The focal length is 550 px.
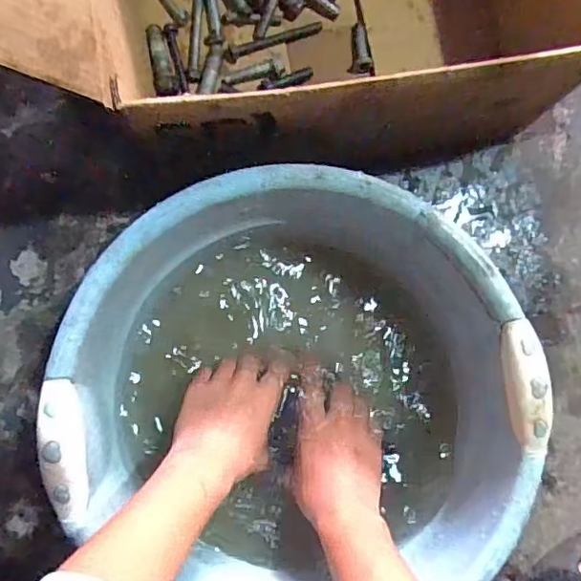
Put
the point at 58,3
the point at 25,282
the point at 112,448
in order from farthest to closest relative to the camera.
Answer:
the point at 25,282 → the point at 112,448 → the point at 58,3

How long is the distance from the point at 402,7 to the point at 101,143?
1.190ft

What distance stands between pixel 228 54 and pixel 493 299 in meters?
0.383

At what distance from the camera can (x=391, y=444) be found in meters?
0.532

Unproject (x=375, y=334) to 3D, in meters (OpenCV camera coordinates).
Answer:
(0.083, 0.044, 0.544)

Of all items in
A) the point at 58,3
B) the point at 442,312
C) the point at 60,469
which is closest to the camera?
the point at 58,3

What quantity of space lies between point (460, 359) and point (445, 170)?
0.224 meters

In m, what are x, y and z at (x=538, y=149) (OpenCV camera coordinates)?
(0.281, -0.160, 0.629)

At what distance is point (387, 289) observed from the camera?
1.803 feet

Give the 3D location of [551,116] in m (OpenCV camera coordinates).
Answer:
(0.298, -0.199, 0.633)

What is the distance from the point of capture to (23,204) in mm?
593

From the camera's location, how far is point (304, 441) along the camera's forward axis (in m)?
0.499

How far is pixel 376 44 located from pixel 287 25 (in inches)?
3.98

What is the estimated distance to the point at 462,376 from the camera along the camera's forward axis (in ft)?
1.711

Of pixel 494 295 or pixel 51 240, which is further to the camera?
pixel 51 240

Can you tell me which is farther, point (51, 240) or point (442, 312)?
point (51, 240)

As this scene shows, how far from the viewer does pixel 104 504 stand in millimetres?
447

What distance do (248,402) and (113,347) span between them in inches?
4.98

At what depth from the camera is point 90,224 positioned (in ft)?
1.961

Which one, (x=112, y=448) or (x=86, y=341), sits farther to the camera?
(x=112, y=448)

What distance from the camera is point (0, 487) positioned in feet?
1.856

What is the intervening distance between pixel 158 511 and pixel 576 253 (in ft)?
1.679

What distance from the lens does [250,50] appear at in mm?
602
